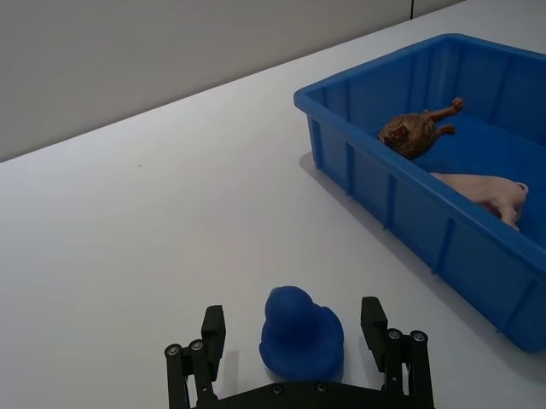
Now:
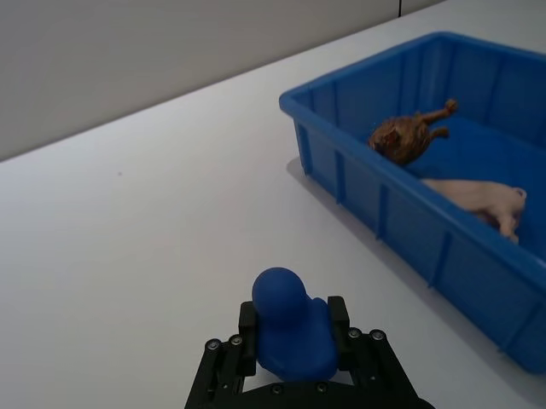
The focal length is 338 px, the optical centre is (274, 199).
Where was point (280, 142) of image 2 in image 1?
[292, 138]
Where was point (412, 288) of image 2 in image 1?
[417, 275]
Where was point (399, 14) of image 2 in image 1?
[411, 16]
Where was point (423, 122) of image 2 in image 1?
[430, 119]
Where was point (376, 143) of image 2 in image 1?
[385, 137]
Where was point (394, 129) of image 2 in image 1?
[402, 125]
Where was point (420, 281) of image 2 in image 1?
[424, 268]
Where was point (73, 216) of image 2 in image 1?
[96, 204]
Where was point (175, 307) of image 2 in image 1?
[194, 288]
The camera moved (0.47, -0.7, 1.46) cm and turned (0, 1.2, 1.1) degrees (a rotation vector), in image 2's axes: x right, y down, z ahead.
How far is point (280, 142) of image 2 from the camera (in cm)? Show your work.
Same point in image 1: (292, 138)
Lens distortion: small
Without the rotation = (292, 138) rotated by (0, -1.2, -1.1) degrees = (284, 138)
Parallax in x = 284 - 280 = 4 px, too small to triangulate
Estimated depth ≈ 33.9 cm
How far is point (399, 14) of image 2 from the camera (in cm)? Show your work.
Same point in image 1: (411, 16)
Lens distortion: small
Without the rotation = (411, 16) rotated by (0, -1.2, -1.1) degrees = (399, 15)
Parallax in y = 15 - 14 = 1 px, too small to triangulate
Estimated depth ≈ 57.4 cm
